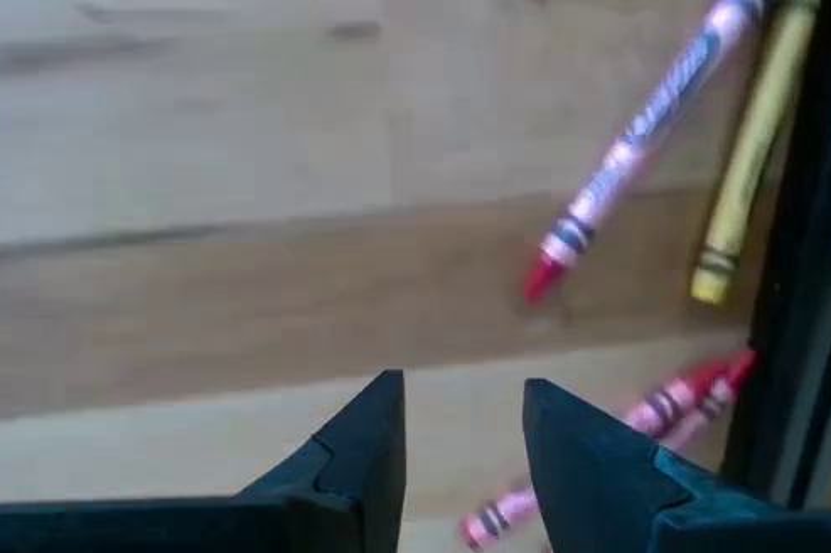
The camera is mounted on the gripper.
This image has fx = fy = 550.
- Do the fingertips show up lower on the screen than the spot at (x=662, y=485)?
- No.
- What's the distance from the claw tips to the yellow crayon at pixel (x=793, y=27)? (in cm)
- Estimated at 11.0 cm.
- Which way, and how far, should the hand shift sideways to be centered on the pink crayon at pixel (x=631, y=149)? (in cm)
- Roughly 3.9 cm to the right for the pink crayon at pixel (x=631, y=149).
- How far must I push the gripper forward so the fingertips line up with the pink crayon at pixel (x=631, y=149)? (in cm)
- 4.0 cm along the approach axis.
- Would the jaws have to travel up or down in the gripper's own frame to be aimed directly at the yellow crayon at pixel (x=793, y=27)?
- For pointing at the yellow crayon at pixel (x=793, y=27), the required vertical shift in the gripper frame is up.
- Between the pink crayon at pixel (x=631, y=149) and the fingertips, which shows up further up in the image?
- The pink crayon at pixel (x=631, y=149) is further up in the image.
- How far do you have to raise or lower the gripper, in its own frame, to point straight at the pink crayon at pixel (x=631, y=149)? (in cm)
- The up/down move of the end effector in its own frame that lines it up with the pink crayon at pixel (x=631, y=149) is 4.4 cm up.
